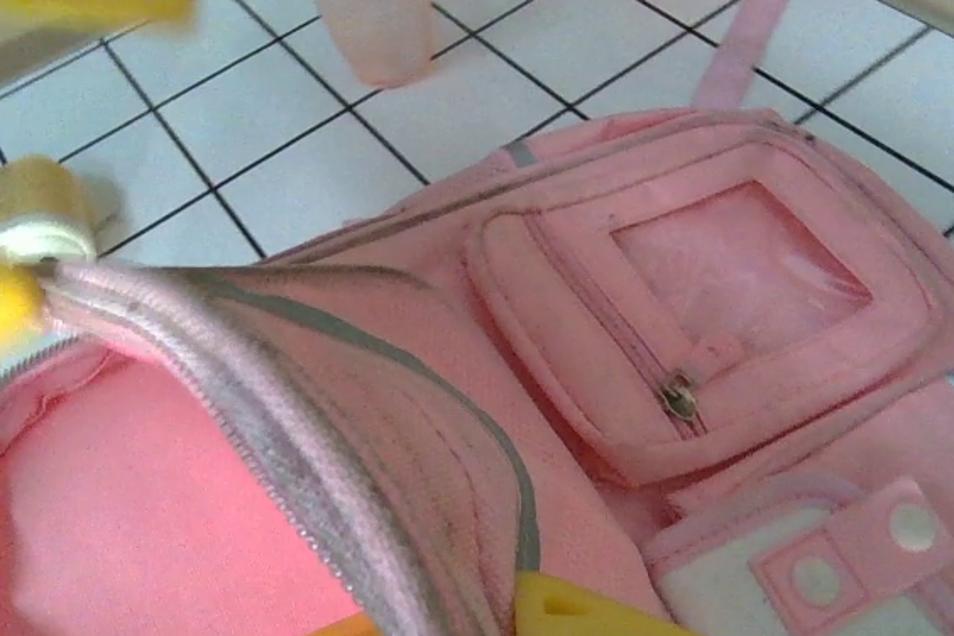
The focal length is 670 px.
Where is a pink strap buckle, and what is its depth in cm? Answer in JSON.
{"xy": [882, 543], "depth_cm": 18.6}
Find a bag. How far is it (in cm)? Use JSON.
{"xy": [638, 361], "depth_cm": 22.8}
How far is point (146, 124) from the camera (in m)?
0.445
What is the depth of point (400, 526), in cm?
6.1
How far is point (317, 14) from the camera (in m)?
0.481
